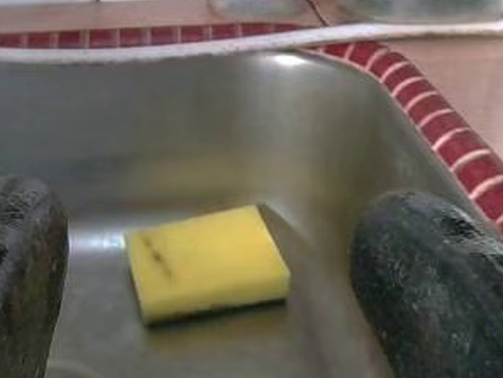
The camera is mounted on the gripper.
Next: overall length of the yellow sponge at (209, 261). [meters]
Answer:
0.093
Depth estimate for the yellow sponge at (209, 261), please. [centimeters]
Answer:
43.6
